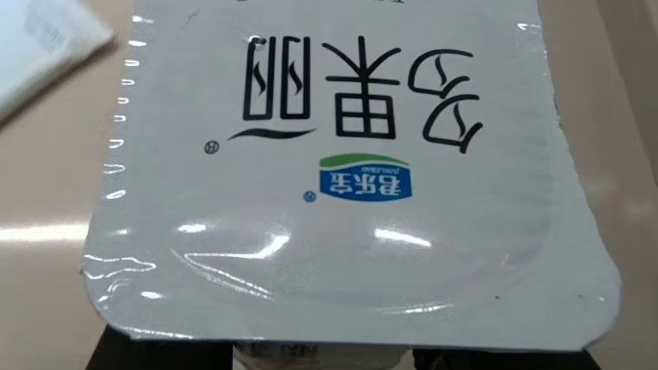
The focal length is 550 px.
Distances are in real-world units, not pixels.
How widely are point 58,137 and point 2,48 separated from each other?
0.178 feet

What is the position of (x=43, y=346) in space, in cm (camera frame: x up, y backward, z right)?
(-6.3, -20.6, -11.1)

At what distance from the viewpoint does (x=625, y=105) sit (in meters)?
0.254

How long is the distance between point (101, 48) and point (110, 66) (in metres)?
0.011

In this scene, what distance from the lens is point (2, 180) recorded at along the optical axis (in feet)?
0.750

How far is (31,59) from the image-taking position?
0.243 metres

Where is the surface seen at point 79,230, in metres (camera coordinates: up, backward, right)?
(-0.019, -0.223, -0.105)

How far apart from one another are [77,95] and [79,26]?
0.111ft

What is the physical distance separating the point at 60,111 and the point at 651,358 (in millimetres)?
260

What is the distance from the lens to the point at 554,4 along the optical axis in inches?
10.75

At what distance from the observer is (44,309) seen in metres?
0.211

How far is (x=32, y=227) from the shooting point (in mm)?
222

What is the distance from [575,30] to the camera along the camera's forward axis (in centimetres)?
26.8

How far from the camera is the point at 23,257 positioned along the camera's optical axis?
21.8 centimetres
